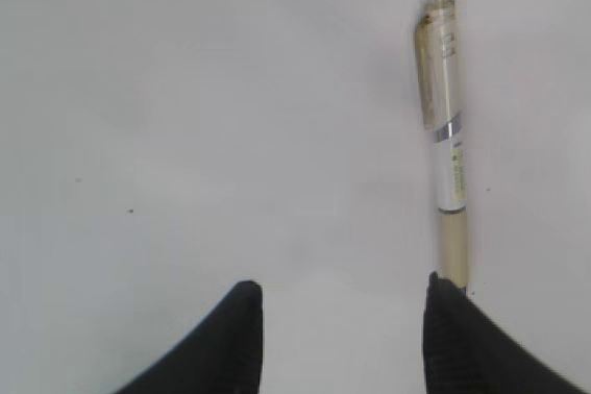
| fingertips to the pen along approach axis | 9.7 cm. |
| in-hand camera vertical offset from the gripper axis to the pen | 5.8 cm up. |
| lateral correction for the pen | Right. |
